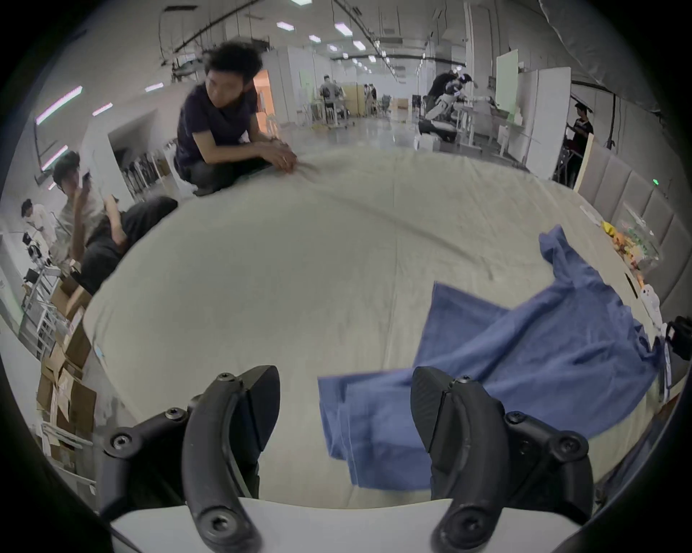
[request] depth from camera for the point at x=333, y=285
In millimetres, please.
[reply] 287 millimetres
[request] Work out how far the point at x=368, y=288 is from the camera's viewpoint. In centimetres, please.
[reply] 28.0 centimetres
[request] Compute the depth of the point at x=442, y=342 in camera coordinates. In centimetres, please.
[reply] 21.8 centimetres
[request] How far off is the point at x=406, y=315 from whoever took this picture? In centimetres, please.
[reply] 24.6 centimetres
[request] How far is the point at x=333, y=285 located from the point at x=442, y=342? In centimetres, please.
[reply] 16.3 centimetres
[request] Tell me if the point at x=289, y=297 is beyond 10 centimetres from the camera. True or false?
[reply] true
